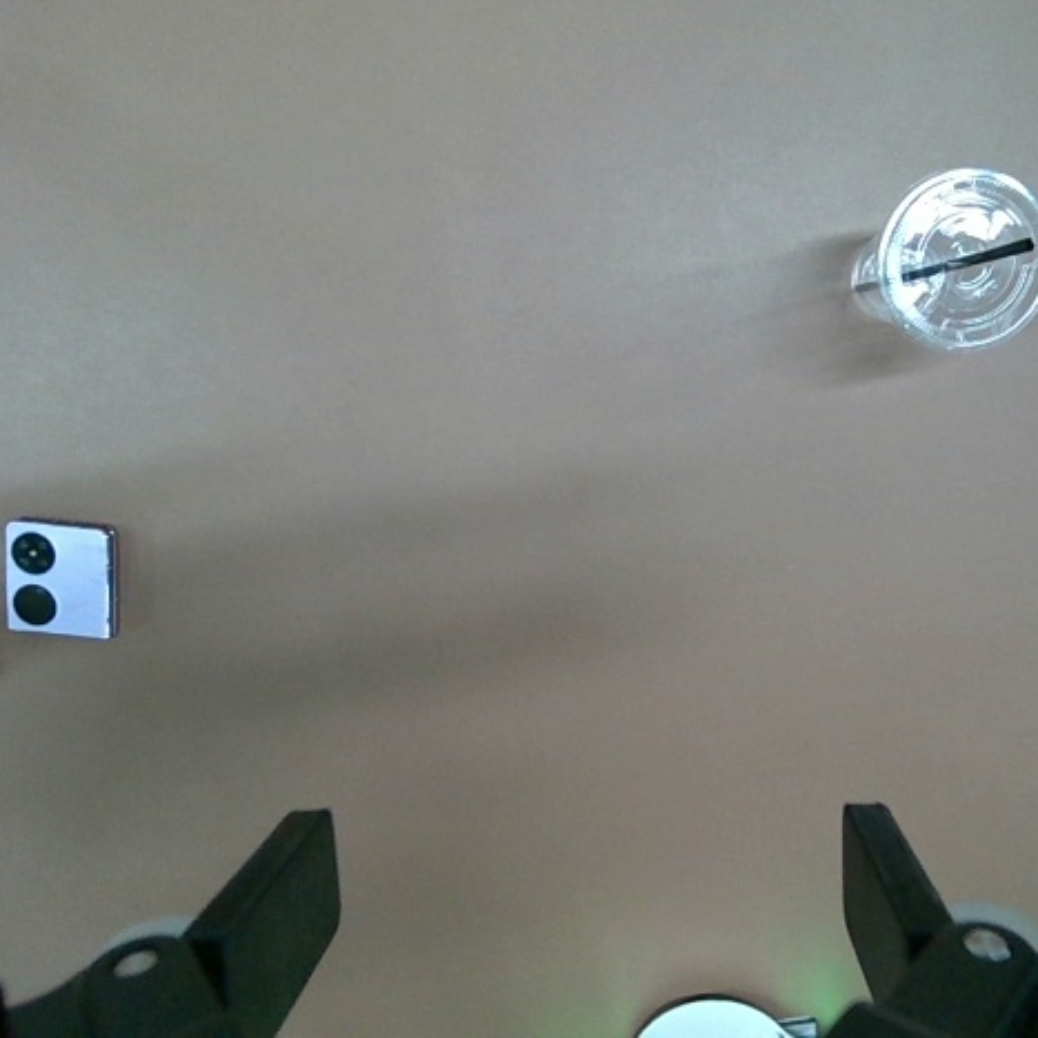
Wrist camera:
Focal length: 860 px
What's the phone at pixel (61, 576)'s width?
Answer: about 7.9 centimetres
